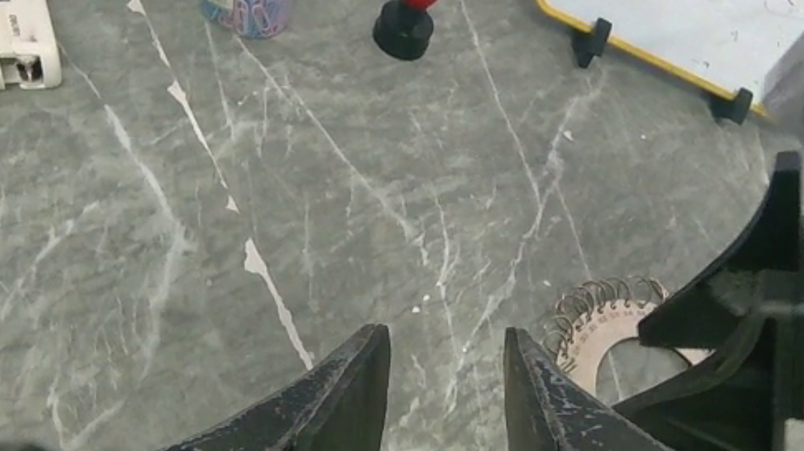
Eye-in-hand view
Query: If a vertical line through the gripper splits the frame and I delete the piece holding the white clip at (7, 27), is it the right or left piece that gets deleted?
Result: left
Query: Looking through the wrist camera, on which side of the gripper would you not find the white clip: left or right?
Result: right
